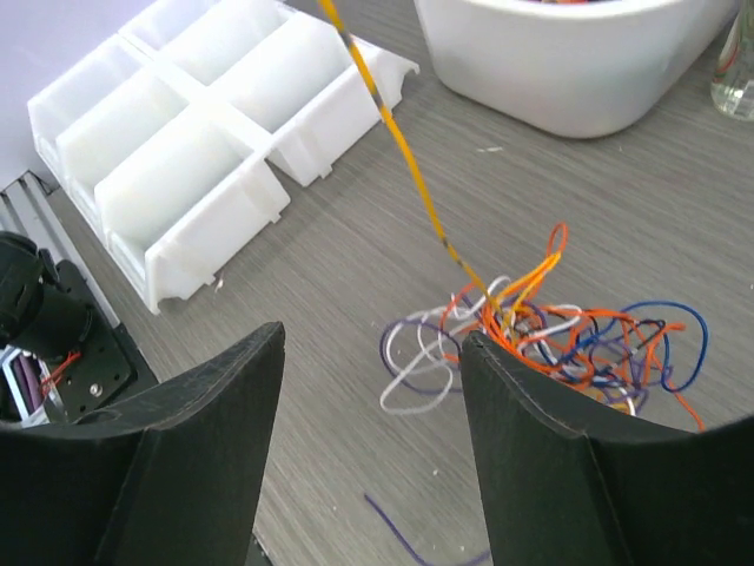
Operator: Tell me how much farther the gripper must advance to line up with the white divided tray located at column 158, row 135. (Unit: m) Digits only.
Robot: 0.320
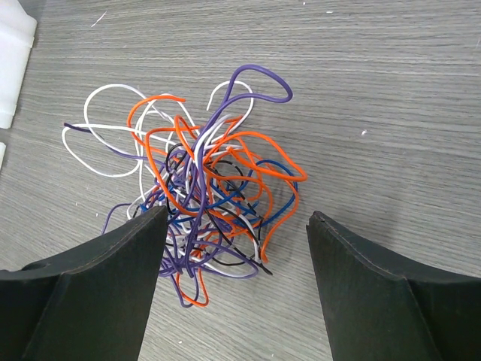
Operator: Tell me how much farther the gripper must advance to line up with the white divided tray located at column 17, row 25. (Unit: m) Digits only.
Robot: 0.290
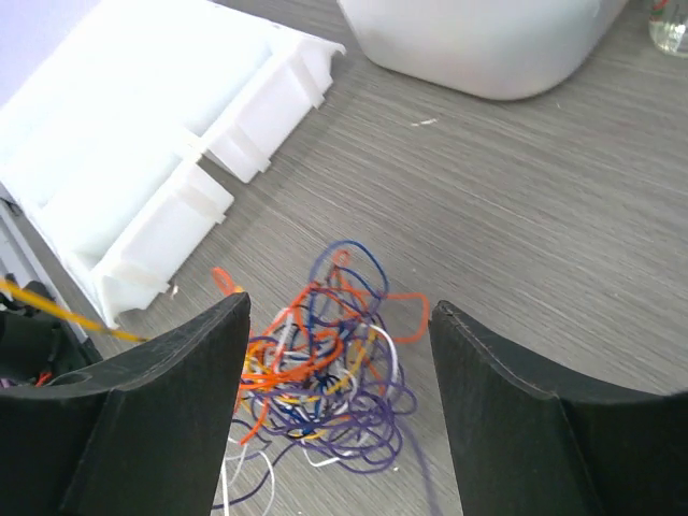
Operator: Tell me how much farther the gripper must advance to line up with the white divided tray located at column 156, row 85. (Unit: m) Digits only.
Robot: 0.326
